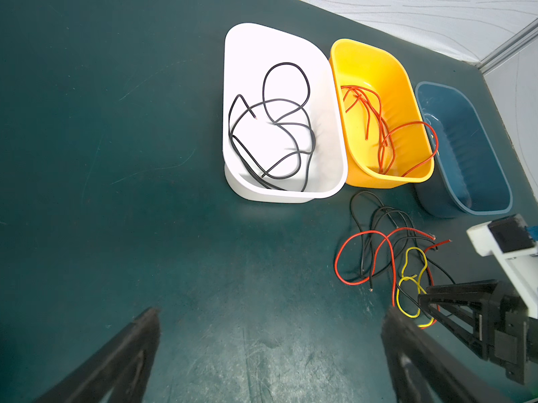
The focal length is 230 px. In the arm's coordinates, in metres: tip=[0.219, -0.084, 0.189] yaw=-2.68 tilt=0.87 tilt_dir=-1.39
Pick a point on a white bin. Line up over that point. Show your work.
White bin: at (258, 46)
Going straight down, the gripper lands at: (216, 299)
Error right in the picture ≈ 0.033 m
Error up in the picture ≈ 0.335 m
Picture right, in the arm's axes = (cos(yaw), sin(yaw)) = (cos(-2.68), sin(-2.68)) = (-0.895, -0.445)
Picture up, in the arm's axes = (-sin(yaw), cos(yaw)) = (0.445, -0.895)
Move = error right × picture right + error up × picture up = 0.033 × (-0.895, -0.445) + 0.335 × (0.445, -0.895) = (0.120, -0.315) m
New position = tip + move = (0.219, -0.084) + (0.120, -0.315) = (0.339, -0.399) m
Distance to move = √(0.120² + (-0.315)²) = 0.337 m
Lined up to begin with (within 0.02 m)? 0.337 ≥ 0.02, so no
